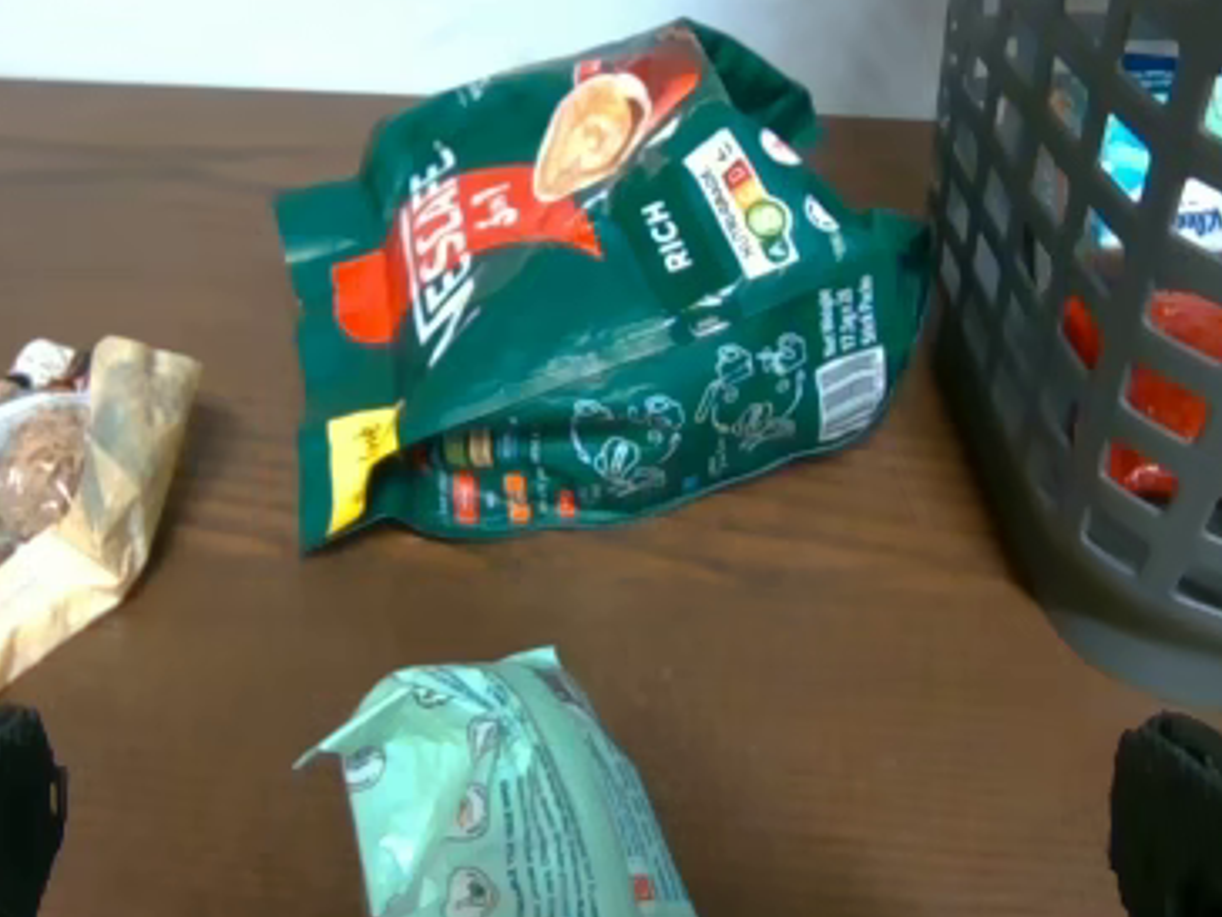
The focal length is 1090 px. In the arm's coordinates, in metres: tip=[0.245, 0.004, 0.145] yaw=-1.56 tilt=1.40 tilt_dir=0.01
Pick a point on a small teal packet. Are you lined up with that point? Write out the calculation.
Small teal packet: pixel (525, 891)
Going straight down, the gripper lands: below the picture
Gap right in the picture ≈ -0.006 m
Gap up in the picture ≈ 0.050 m
Picture right, in the arm's axes = (cos(yaw), sin(yaw)) = (cos(-1.56), sin(-1.56)) = (0.011, -1.000)
Picture up, in the arm's axes = (-sin(yaw), cos(yaw)) = (1.000, 0.011)
Move = gap right × picture right + gap up × picture up = -0.006 × (0.011, -1.000) + 0.050 × (1.000, 0.011) = (0.050, 0.007) m
New position = tip + move = (0.245, 0.004) + (0.050, 0.007) = (0.295, 0.011) m
Length of the move = √(0.050² + 0.007²) = 0.050 m
Lined up (within 0.02 m)? 0.050 ≥ 0.02, so no
